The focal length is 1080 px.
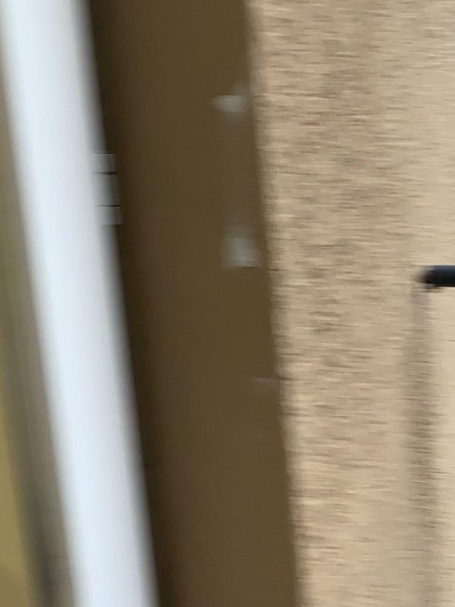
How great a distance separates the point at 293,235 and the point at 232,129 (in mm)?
126

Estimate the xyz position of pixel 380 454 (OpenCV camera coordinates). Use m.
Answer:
(0.20, 0.20, 1.44)

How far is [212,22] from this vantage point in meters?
0.91

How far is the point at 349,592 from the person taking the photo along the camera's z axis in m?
1.18

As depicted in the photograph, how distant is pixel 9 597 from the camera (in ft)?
3.94

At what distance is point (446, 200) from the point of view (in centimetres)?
205

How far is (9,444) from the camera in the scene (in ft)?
2.93

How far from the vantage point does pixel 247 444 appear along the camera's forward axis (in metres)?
1.01

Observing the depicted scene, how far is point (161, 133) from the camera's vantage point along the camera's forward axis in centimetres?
94

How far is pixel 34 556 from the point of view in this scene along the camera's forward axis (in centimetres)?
91

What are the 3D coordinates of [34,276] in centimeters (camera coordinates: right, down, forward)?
(-15, -2, 86)

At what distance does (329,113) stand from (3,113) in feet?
1.19

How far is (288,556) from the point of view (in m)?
1.02

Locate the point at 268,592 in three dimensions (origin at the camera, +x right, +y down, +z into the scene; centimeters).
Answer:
(4, 27, 105)
